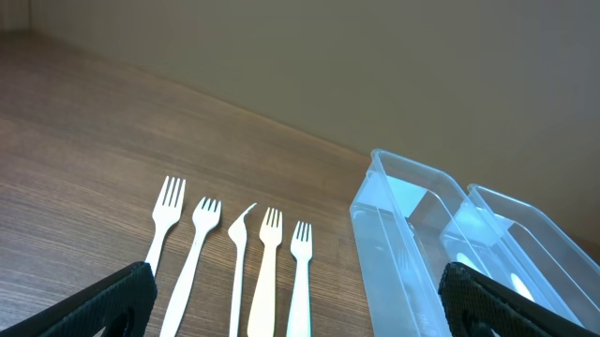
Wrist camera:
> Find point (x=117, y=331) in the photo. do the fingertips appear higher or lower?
higher
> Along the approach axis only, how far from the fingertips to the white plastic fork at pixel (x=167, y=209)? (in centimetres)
20.0
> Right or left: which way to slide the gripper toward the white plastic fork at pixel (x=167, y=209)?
left
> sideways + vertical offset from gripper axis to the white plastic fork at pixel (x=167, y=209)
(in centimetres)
left: 14.2 and down: 10.8
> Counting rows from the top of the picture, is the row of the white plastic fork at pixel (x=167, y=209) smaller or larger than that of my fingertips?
smaller
